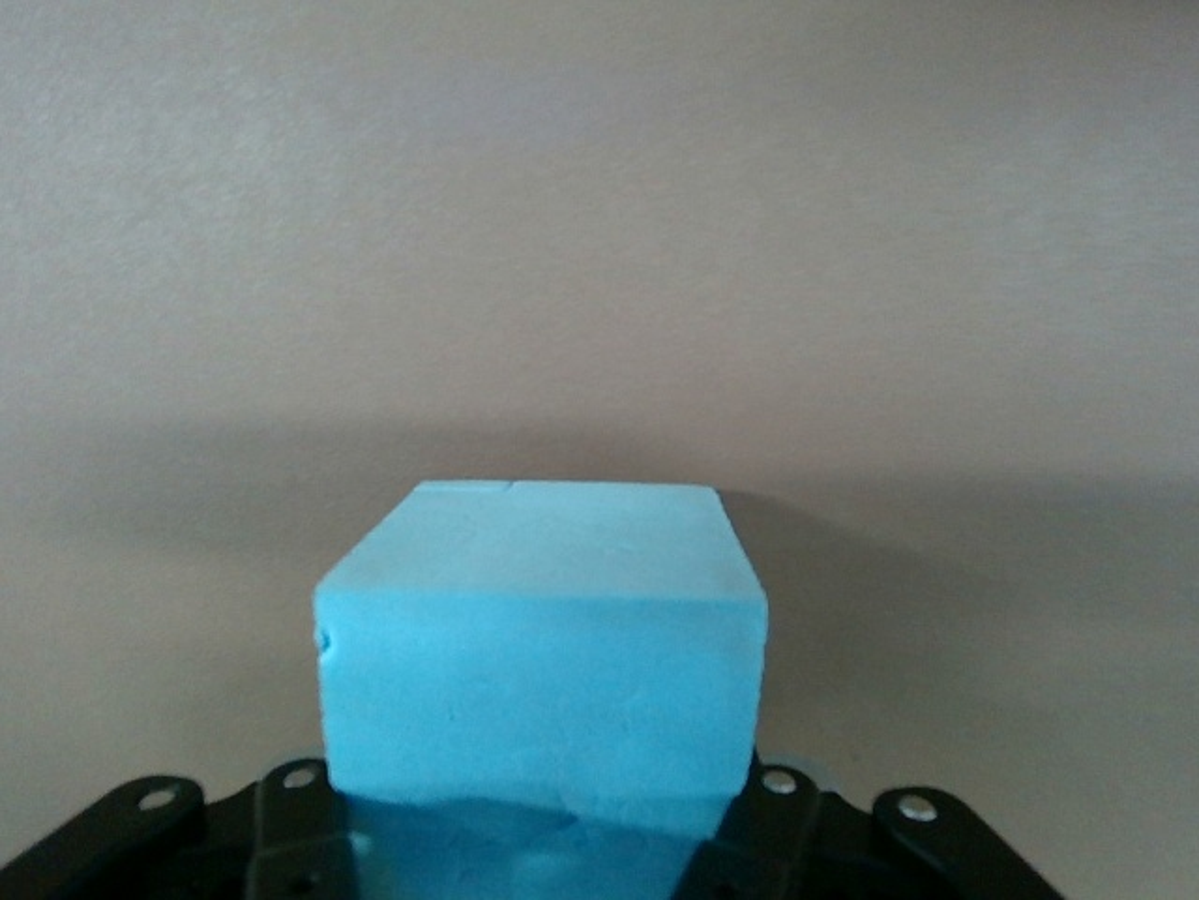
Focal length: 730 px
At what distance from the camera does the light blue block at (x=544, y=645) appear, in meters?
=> around 0.100 meters
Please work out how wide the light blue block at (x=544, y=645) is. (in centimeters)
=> around 6.2 centimeters
